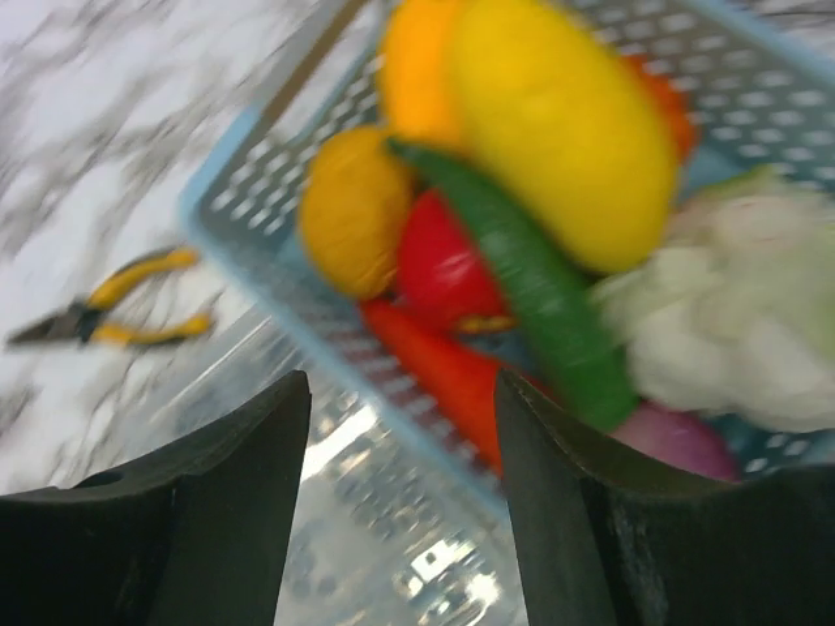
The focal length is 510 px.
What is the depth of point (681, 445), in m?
0.20
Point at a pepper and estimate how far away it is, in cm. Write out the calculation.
Location: (569, 342)
Opposite edges: (448, 155), (624, 420)
Span in the image = sqrt((624 - 448)^2 + (420 - 155)^2) = 318 px
Physical span: about 12.9 cm
Depth = focal length * physical span / span in the image = 510 * 12.9 / 318 = 20.7 cm
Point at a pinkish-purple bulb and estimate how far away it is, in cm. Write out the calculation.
Location: (673, 437)
Opposite edges: (629, 419), (736, 461)
Span in the image = sqrt((736 - 629)^2 + (461 - 419)^2) = 115 px
Physical span: about 4.7 cm
Depth = focal length * physical span / span in the image = 510 * 4.7 / 115 = 20.8 cm
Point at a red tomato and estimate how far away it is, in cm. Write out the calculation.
Location: (445, 281)
Opposite edges: (409, 218), (470, 331)
Span in the image = sqrt((470 - 409)^2 + (331 - 218)^2) = 128 px
Physical span: about 6.0 cm
Depth = focal length * physical span / span in the image = 510 * 6.0 / 128 = 23.9 cm
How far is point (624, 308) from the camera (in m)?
0.21
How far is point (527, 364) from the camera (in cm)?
27.2
